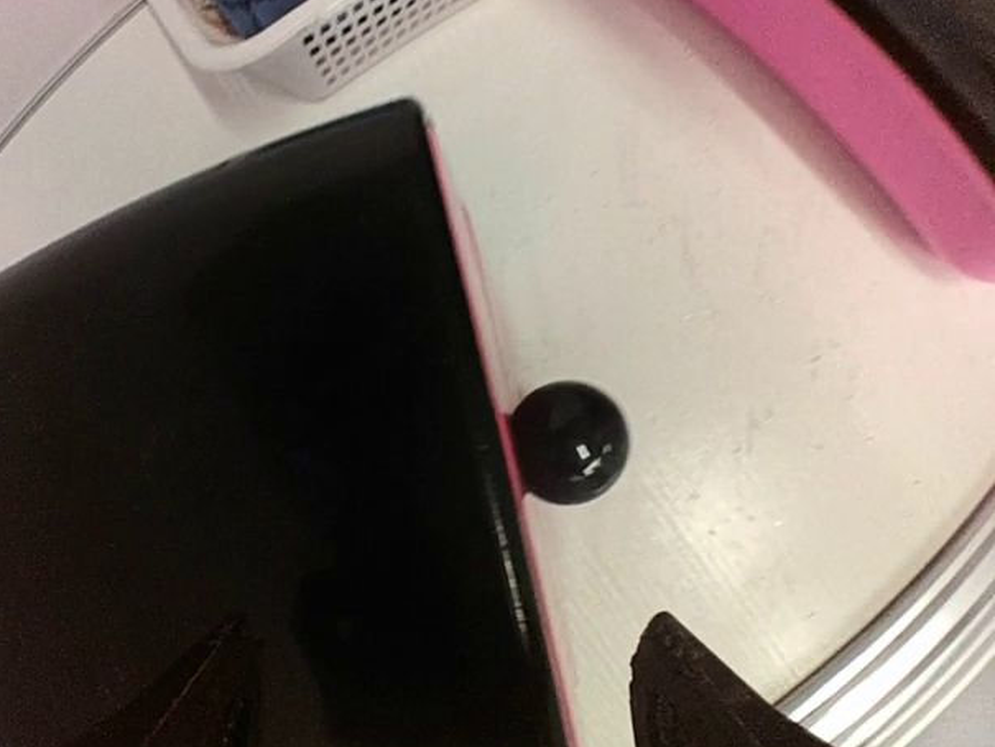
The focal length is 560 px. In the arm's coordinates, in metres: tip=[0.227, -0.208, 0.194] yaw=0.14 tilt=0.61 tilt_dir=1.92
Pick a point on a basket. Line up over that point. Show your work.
Basket: at (364, 15)
Spot straight below the gripper: (453, 642)
Offset right in the picture ≈ -0.068 m
Offset up in the picture ≈ 0.265 m
Picture right, in the arm's axes = (cos(yaw), sin(yaw)) = (cos(0.14), sin(0.14)) = (0.990, 0.140)
Picture up, in the arm's axes = (-sin(yaw), cos(yaw)) = (-0.140, 0.990)
Move = offset right * picture right + offset up * picture up = -0.068 * (0.990, 0.140) + 0.265 * (-0.140, 0.990) = (-0.104, 0.253) m
Target = tip + move = (0.227, -0.208) + (-0.104, 0.253) = (0.123, 0.045) m
Length of the move = sqrt((-0.104)^2 + 0.253^2) = 0.274 m
Already lined up (within 0.02 m)? 0.274 >= 0.02, so no
